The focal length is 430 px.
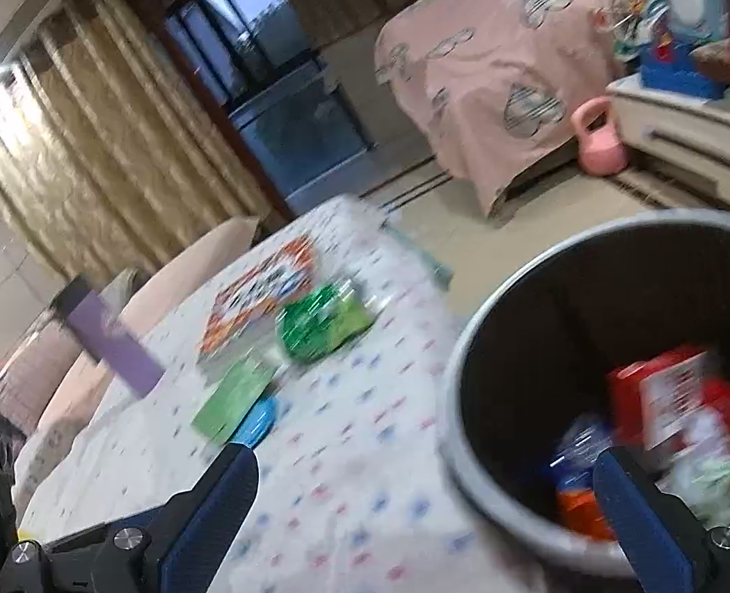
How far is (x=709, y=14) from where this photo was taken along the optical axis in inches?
23.84

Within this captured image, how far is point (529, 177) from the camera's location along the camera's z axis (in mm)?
1407

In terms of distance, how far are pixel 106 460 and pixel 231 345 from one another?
28.1 centimetres

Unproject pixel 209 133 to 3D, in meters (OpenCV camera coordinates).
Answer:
(-0.870, -0.892, 2.120)

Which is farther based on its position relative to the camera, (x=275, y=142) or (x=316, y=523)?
(x=275, y=142)

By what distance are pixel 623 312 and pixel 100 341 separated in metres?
0.60

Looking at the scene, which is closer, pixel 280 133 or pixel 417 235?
pixel 417 235

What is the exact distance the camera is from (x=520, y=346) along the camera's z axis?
9.91 inches

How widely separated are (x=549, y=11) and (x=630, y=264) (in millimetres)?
1296

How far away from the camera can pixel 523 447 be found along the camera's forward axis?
0.22m

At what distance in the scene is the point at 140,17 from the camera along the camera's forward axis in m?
1.83

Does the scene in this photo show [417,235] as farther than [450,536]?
Yes

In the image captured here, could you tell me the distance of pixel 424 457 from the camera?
216mm

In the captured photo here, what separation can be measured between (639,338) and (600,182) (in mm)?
1246

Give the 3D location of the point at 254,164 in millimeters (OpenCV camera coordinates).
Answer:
(-654, -764, 2356)

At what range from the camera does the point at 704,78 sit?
25.64 inches

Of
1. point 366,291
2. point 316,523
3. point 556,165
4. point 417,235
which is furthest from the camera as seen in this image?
point 417,235

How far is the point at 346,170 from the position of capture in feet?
11.29

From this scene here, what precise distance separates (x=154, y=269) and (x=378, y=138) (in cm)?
215.1

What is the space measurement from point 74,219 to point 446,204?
227.9 cm

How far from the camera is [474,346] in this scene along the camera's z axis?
23.3 centimetres

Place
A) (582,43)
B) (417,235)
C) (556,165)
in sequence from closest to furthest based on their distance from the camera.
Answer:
(582,43)
(556,165)
(417,235)

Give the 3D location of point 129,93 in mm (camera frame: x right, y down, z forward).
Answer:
(-1341, -1133, 1933)
